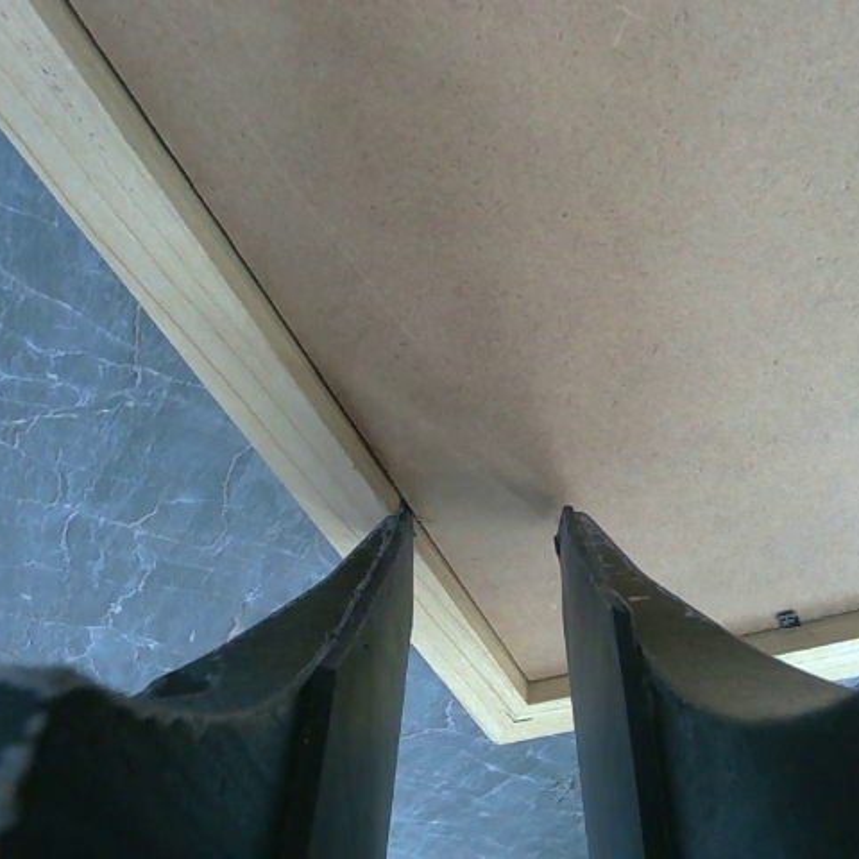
the wooden strip at column 13, row 43 less than 4.5 centimeters from the end effector fingertips
(1) Yes (2) No
=> (2)
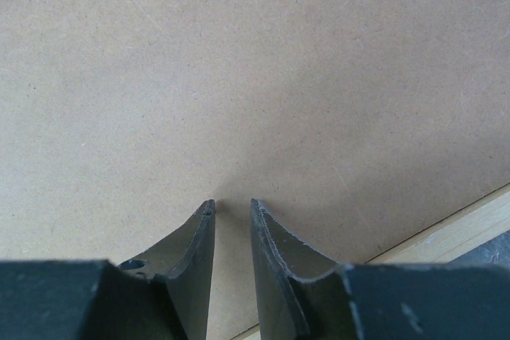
the wooden strip at column 499, row 212 less than 30 centimeters from the end effector fingertips
(1) No (2) Yes
=> (2)
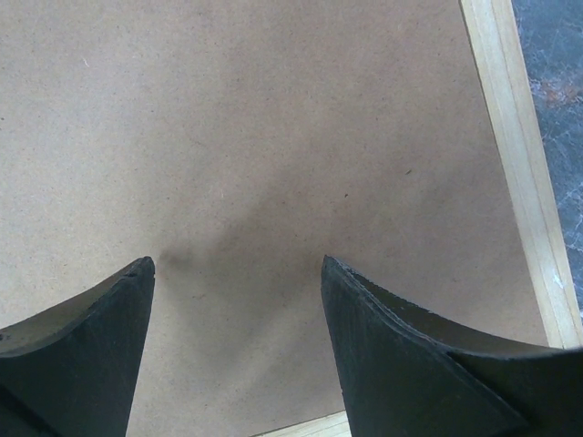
the wooden strip at column 489, row 17 less than 33 centimeters from the end effector fingertips
(1) Yes (2) No
=> (1)
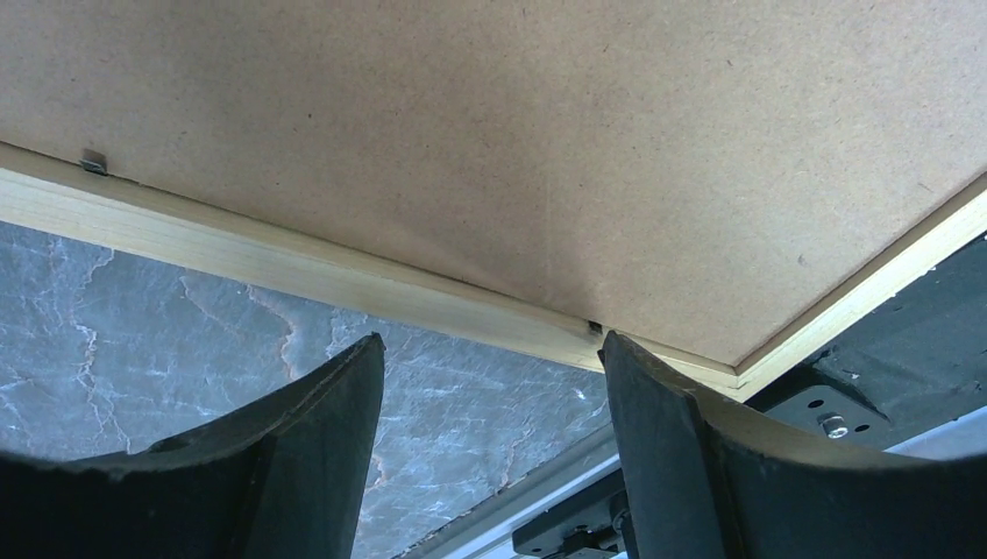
the wooden strip at column 104, row 210 less than 21 centimeters from the end effector fingertips
(1) Yes (2) No
=> (1)
